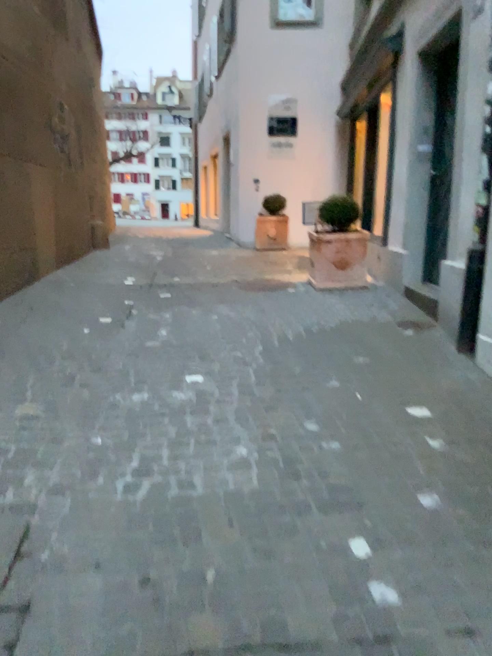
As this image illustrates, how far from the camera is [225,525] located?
186 centimetres

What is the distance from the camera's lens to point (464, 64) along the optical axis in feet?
11.5

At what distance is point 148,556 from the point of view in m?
1.72

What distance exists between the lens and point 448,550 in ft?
5.70

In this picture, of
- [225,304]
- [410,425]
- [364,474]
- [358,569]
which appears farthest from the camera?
[225,304]

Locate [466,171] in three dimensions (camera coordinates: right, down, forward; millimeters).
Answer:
(1450, -976, 3537)

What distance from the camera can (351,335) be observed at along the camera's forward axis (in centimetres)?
380

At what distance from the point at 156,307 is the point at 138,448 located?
231 centimetres

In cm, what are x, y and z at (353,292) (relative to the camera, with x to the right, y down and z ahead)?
(99, -26, 491)

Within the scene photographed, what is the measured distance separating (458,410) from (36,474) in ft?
6.64

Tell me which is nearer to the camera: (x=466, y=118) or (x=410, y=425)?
(x=410, y=425)

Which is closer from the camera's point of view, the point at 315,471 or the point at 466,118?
the point at 315,471

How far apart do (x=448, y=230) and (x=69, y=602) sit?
3.38 metres

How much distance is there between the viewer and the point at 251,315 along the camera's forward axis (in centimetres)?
431

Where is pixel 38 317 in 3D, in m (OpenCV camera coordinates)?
(-1.63, -0.02, 4.26)

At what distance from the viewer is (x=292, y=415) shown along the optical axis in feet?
8.84

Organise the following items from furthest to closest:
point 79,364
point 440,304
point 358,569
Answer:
point 440,304, point 79,364, point 358,569

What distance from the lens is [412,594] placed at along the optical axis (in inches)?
61.1

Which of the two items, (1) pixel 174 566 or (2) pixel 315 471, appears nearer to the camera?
(1) pixel 174 566

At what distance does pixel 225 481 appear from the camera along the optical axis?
2129 millimetres

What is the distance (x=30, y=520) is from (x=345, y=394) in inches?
65.6

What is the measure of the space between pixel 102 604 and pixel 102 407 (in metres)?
1.37

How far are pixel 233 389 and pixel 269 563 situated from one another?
1.38 metres
